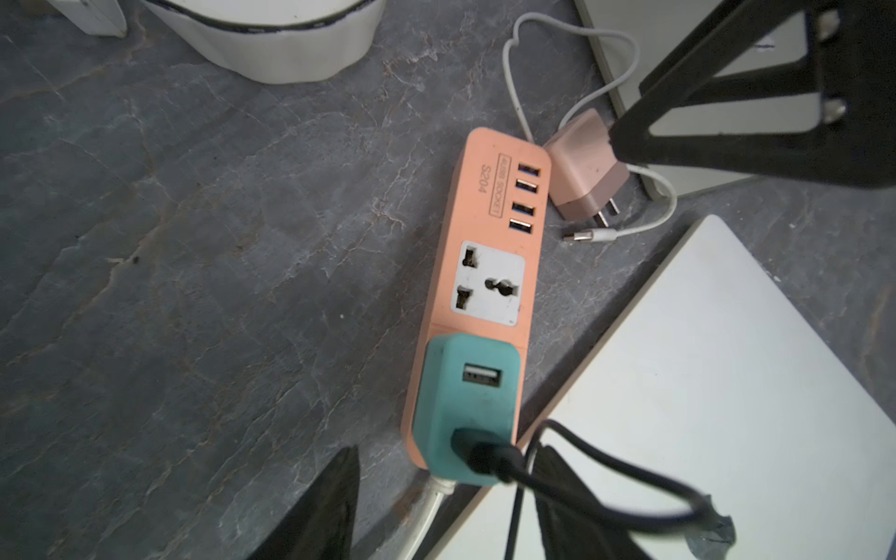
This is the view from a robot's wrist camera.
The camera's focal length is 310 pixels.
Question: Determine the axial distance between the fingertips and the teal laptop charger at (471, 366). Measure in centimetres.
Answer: 1.4

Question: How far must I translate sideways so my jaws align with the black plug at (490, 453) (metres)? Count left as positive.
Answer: -0.011

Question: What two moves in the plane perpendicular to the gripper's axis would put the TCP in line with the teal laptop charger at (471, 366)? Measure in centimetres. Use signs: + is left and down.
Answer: (-0.8, -2.2)

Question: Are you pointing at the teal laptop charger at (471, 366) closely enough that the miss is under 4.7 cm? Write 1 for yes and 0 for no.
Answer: 1

